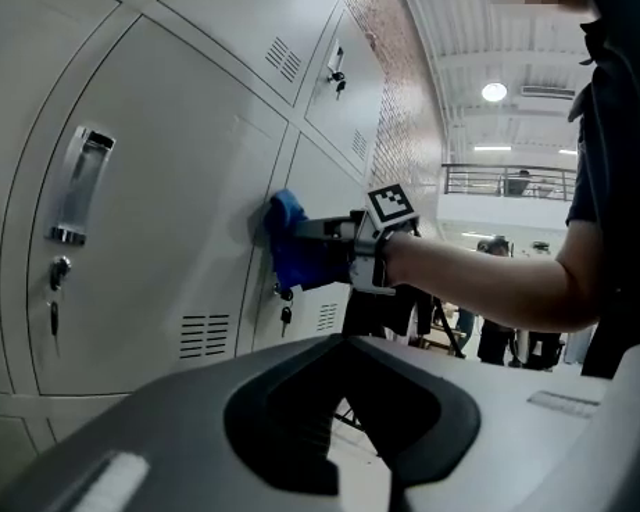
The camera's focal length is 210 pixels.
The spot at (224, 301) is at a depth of 28.5 centimeters.
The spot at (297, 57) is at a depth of 29.2 centimeters.
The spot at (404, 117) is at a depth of 204.8 centimeters.
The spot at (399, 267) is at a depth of 27.0 centimeters.
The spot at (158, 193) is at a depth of 19.7 centimeters.
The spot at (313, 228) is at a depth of 30.7 centimeters.
